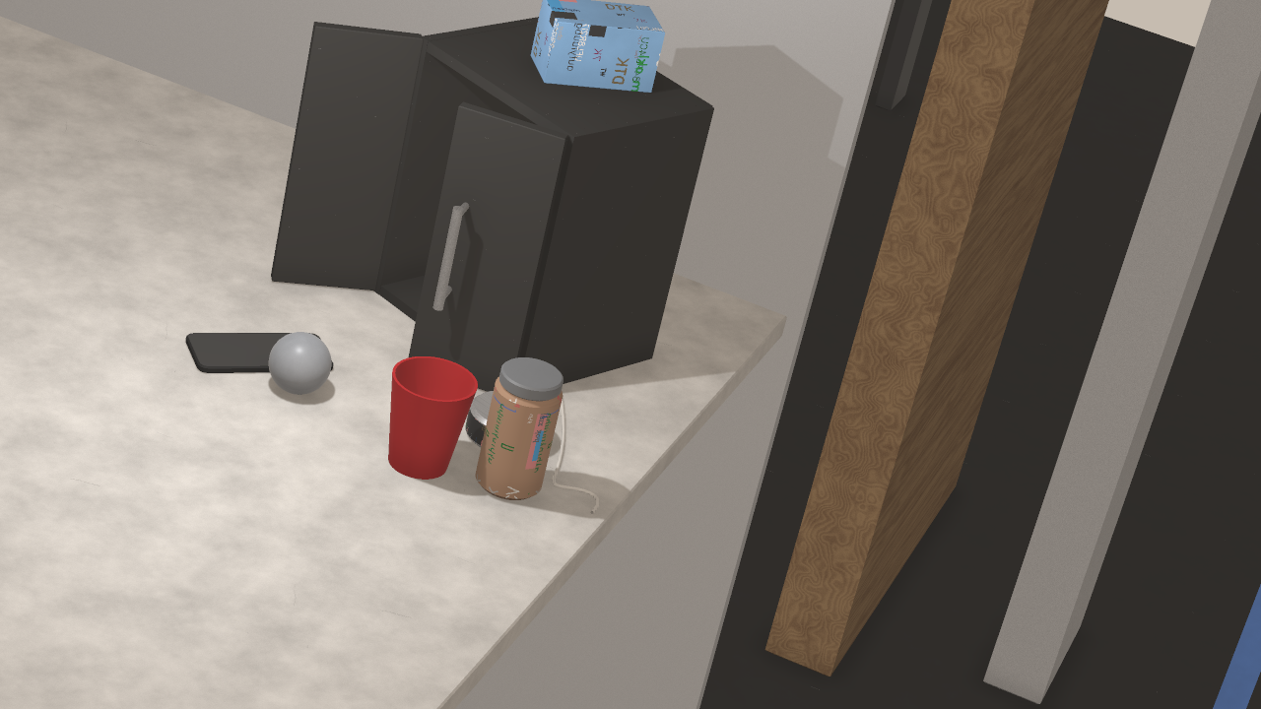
Relative to the camera, the box near (597, 44) sits at a depth of 10.0 feet.
Depth-wise, of the ball near (299, 362) and the spot at pixel (993, 94), the nearer is the ball near (299, 362).
The photo places the spot at pixel (329, 182) at a depth of 10.4 feet.
The camera is separated from the cup near (428, 414) by 9.4 feet.
The range from the camera to the spot at pixel (239, 104) is 12.0 feet.
In this photo, of the spot at pixel (496, 29) and the spot at pixel (1249, 74), the one closer to the camera is the spot at pixel (496, 29).
In this image, the depth of the spot at pixel (567, 334) is roughly 10.2 feet.
The distance between the lens and the spot at pixel (488, 396) is 9.9 feet.
